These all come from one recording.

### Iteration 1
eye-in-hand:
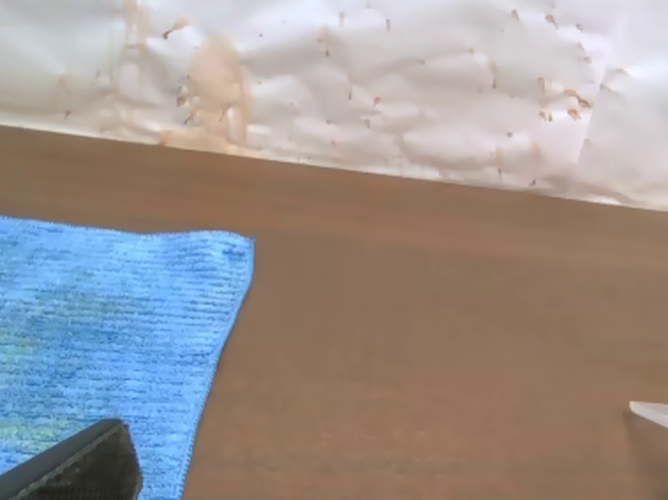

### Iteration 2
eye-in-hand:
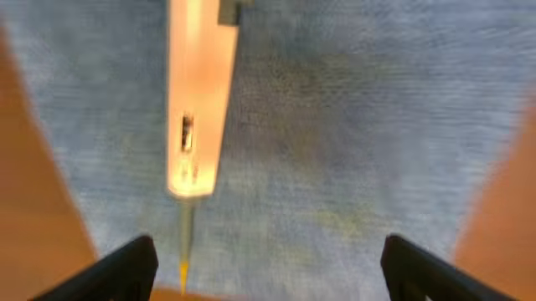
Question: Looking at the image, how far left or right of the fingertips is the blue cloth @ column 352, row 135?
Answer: Right: 47 mm.

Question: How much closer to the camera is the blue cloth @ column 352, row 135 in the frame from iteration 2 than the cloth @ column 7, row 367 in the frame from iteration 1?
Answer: 152 mm.

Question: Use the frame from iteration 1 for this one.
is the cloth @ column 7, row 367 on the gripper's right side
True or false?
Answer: False.

